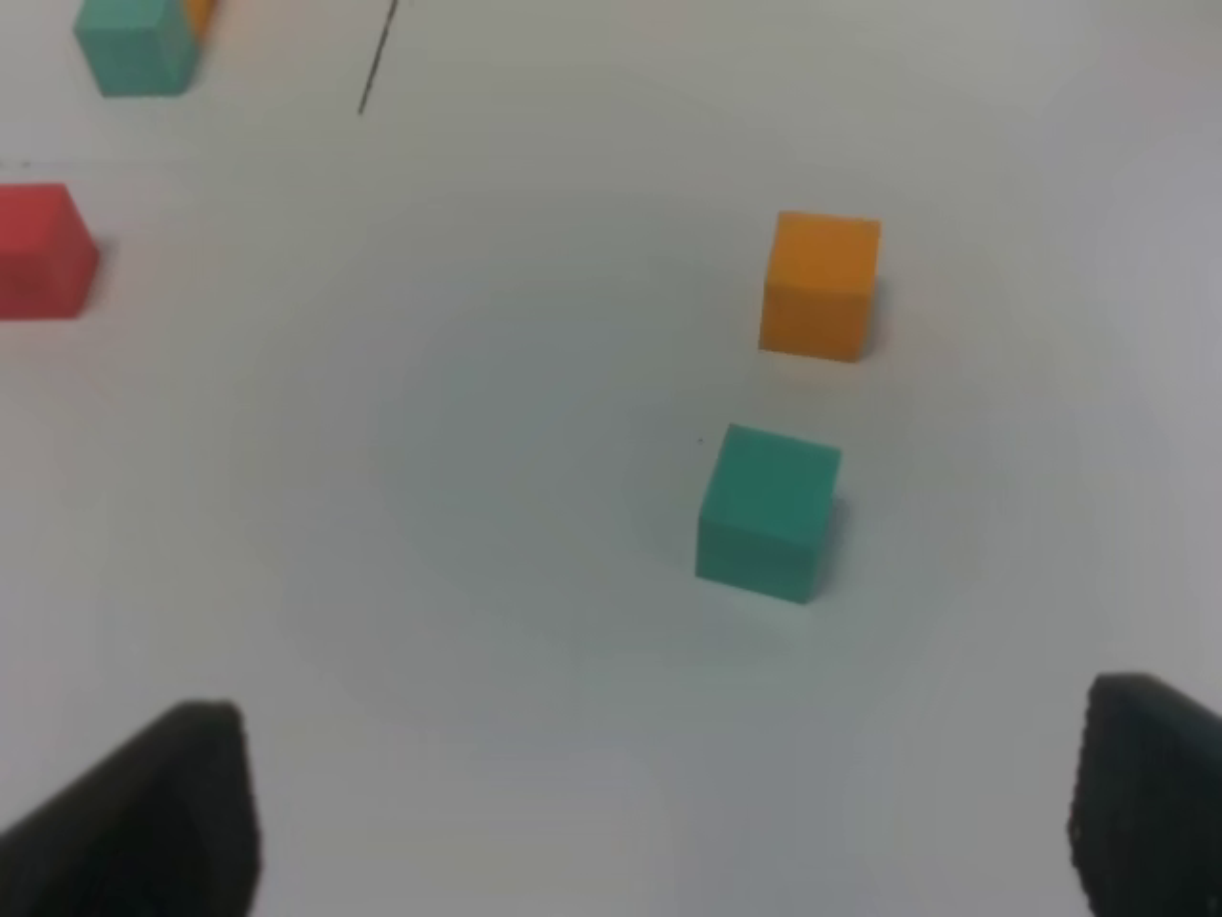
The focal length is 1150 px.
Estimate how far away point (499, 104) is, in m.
0.578
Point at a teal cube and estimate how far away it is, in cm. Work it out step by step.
Position in the image: (766, 511)
Edges: (748, 589), (783, 436)
Size in the image = √((783 - 748)² + (589 - 436)²) = 157 px
True size ≈ 5.4 cm
Distance from the camera = focal length × true size / size in the image = 1150 × 5.4 / 157 = 39.6 cm
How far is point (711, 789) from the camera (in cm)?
35.9
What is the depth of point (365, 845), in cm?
35.3
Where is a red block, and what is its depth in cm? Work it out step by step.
Position in the image: (48, 253)
Edges: (49, 186), (49, 318)
Size in the image = 318 - 186 = 132 px
True size ≈ 5.4 cm
Distance from the camera = focal length × true size / size in the image = 1150 × 5.4 / 132 = 47.0 cm
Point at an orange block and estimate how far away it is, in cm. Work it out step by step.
Position in the image: (825, 256)
Edges: (810, 356), (830, 216)
Size in the image = √((830 - 810)² + (356 - 216)²) = 141 px
True size ≈ 5.5 cm
Distance from the camera = focal length × true size / size in the image = 1150 × 5.5 / 141 = 44.9 cm
